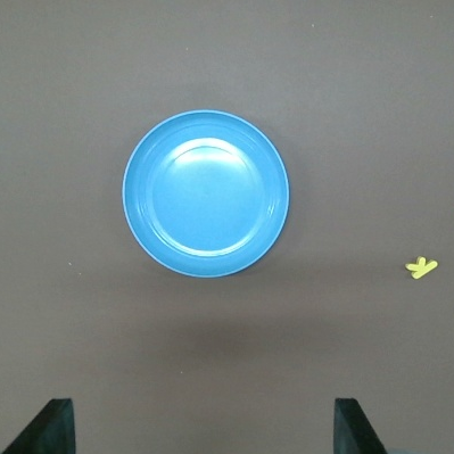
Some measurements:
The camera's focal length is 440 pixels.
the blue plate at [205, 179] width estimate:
196 millimetres.
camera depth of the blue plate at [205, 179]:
536 millimetres.
